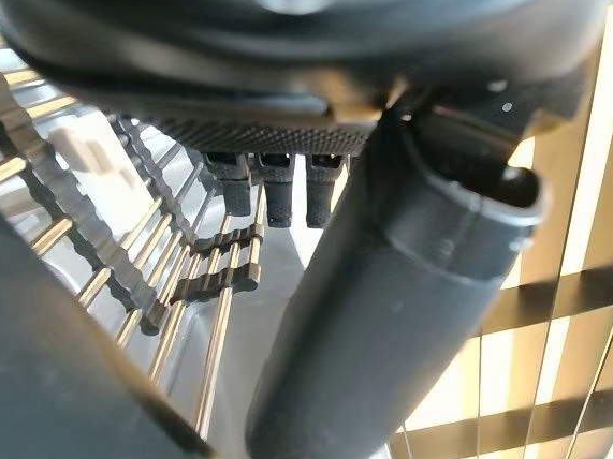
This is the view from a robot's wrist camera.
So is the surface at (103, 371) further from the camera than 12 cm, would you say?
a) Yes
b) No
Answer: b) No
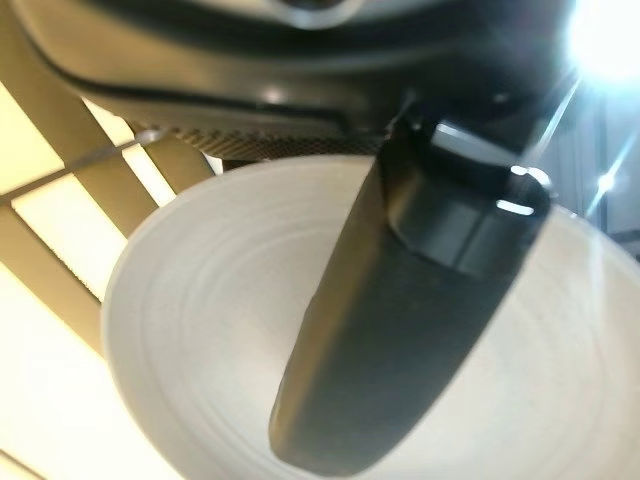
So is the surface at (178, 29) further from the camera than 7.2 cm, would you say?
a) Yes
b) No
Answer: b) No
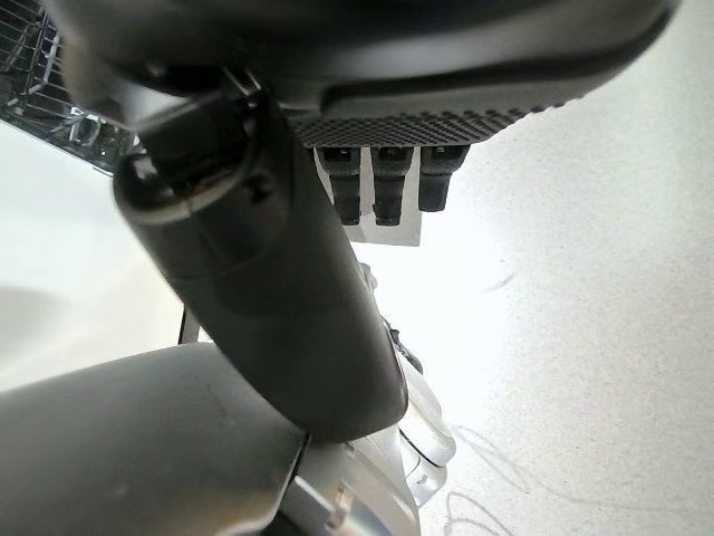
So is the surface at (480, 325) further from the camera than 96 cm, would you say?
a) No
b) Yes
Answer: a) No
